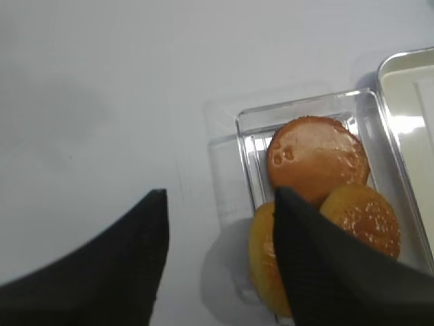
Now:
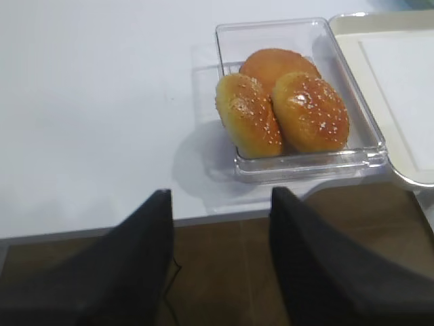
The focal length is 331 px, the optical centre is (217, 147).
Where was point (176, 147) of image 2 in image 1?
[202, 261]
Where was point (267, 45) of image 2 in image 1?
[297, 94]
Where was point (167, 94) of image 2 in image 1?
[183, 183]
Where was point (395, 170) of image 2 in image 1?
out of view
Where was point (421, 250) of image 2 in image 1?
out of view
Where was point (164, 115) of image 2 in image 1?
[184, 215]
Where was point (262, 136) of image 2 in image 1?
hidden
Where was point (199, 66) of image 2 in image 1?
[216, 135]
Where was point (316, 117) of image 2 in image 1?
hidden
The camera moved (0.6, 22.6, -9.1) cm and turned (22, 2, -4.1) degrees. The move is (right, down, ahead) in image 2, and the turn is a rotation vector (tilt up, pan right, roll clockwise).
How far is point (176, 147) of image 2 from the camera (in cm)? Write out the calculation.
Match in image 1: (202, 261)
Lens distortion: small
With the camera's turn undone = (202, 261) rotated by (-22, -2, 4.1) degrees = (169, 433)
Shift in y = 433 - 147 = 286 px
Pixels from centre = 433 - 147 = 286 px
Depth = (focal length × move down - pixels from centre × move ahead) / shift = (331 × 22.6 - 286 × (-9.1)) / 286 = (7480.6 - (-2602.6)) / 286 = 10083.2 / 286 = 35.3 cm
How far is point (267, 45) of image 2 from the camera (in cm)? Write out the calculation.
Match in image 1: (297, 94)
Lens distortion: small
With the camera's turn undone = (297, 94) rotated by (-22, -2, 4.1) degrees = (285, 228)
Shift in y = 228 - 45 = 183 px
Pixels from centre = 228 - 147 = 81 px
Depth = (focal length × move down - pixels from centre × move ahead) / shift = (331 × 22.6 - 81 × (-9.1)) / 183 = (7480.6 - (-737.1)) / 183 = 8217.7 / 183 = 44.9 cm
